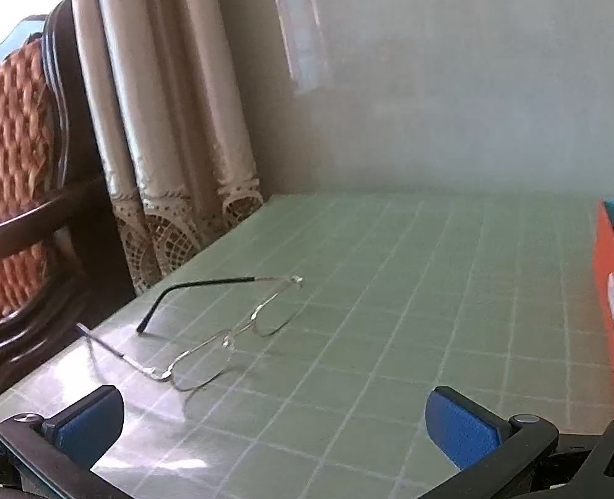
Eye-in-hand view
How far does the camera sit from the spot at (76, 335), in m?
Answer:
Roughly 0.647 meters from the viewpoint.
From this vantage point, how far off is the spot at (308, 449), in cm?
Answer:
Maybe 20.6 centimeters.
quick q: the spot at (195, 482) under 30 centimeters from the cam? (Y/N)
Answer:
Y
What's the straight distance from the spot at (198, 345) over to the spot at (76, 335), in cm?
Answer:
My estimate is 44.9 centimeters.
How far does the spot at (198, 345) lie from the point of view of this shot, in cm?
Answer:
The camera is 30.4 centimeters from the spot at (198, 345).
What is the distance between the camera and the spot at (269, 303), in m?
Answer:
Looks like 0.348 meters.
